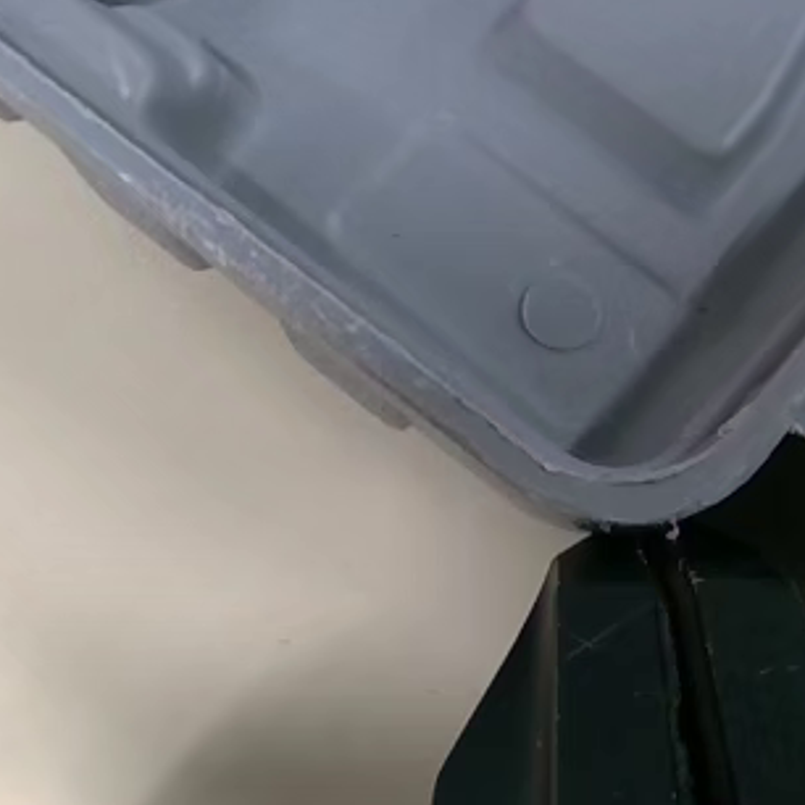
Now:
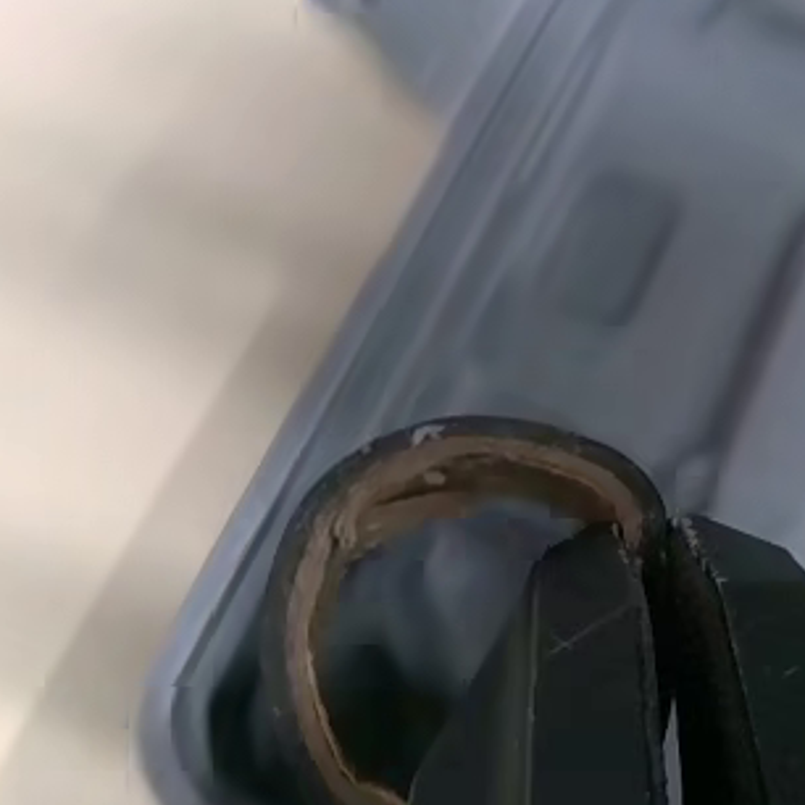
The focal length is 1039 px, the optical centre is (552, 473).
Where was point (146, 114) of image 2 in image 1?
out of view
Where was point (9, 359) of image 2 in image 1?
out of view
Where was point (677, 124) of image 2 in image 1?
out of view
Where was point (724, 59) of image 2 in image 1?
out of view
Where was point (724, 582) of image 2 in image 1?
on the gripper
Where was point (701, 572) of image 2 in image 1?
on the gripper
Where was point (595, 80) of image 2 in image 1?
out of view
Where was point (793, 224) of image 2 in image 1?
out of view
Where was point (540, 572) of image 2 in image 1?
on the gripper
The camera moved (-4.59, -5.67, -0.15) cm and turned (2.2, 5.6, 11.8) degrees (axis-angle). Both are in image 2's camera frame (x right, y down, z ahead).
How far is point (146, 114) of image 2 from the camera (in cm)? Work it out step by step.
In image 1: out of view, so can't triangulate
Depth by eye ~ 13.8 cm
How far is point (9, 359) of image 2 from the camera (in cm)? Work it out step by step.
In image 1: out of view, so can't triangulate
Depth by eye ~ 12.6 cm
